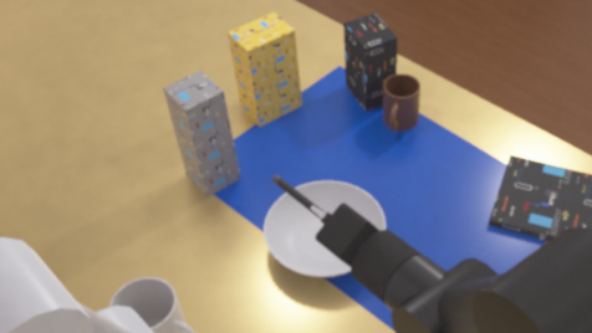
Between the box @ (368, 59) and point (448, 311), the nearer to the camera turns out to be point (448, 311).
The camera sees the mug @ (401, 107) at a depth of 1.4 meters.
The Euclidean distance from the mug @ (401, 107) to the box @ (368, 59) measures 0.1 meters.
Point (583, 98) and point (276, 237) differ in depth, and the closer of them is point (276, 237).
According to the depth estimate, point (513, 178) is 1.3 meters from the camera.
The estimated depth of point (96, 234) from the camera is 1.3 meters.
